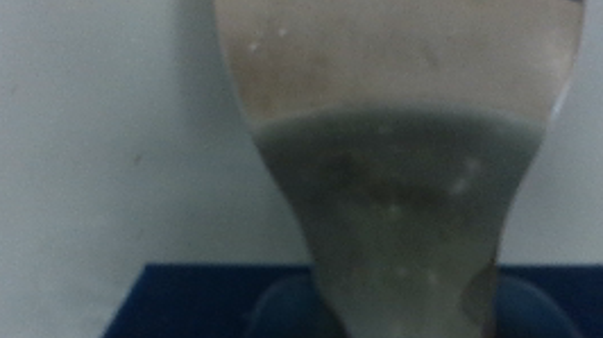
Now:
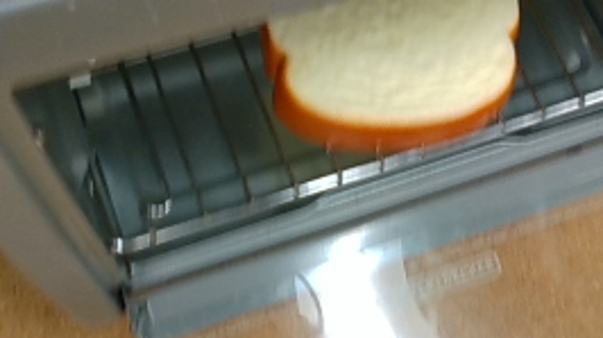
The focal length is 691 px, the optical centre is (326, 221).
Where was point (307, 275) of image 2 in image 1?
out of view
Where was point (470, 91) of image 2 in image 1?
out of view
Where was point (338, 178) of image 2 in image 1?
out of view
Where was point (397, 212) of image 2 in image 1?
out of view
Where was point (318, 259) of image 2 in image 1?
out of view
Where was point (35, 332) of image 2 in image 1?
out of view
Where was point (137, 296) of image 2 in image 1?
out of view
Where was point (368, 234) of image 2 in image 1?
out of view
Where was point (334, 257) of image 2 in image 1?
out of view
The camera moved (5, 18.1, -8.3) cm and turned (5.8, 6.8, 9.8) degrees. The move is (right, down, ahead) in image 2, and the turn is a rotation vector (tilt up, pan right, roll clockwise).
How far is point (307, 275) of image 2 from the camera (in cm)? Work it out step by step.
In image 1: out of view, so can't triangulate
Depth ≈ 32.1 cm
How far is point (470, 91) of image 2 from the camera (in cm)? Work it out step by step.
In image 1: out of view, so can't triangulate
Depth ≈ 26.0 cm
